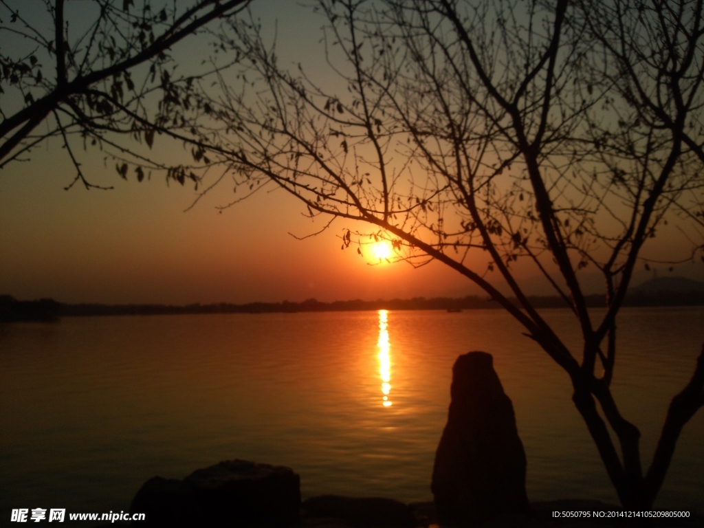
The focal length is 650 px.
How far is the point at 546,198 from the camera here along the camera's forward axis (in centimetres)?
647

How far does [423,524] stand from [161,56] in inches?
238

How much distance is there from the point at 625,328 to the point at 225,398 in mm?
48935

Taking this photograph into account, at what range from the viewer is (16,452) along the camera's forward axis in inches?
537

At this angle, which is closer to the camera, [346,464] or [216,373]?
[346,464]

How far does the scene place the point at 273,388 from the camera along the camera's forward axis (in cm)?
2264

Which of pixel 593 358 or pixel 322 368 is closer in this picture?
pixel 593 358

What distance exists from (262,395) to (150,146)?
17113 millimetres

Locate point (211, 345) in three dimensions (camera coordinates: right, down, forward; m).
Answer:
(-10.11, 5.86, 46.94)

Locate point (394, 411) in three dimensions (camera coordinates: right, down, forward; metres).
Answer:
(1.16, 4.04, 17.89)

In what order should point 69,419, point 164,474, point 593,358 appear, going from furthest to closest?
point 69,419 → point 164,474 → point 593,358

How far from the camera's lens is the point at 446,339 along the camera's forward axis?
1898 inches

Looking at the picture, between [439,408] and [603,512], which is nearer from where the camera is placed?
[603,512]

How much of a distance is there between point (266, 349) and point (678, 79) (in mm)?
37470

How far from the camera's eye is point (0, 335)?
2830 inches

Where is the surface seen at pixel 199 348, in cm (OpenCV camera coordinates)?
(-1026, 567, 4397)

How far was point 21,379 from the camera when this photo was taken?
2681cm

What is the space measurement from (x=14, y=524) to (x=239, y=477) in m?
3.65

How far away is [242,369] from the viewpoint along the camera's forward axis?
29094mm

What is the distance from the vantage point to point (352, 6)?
21.1ft

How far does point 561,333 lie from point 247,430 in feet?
143

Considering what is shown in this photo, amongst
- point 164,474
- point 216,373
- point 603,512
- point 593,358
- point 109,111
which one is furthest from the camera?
point 216,373

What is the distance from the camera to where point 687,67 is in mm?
6293
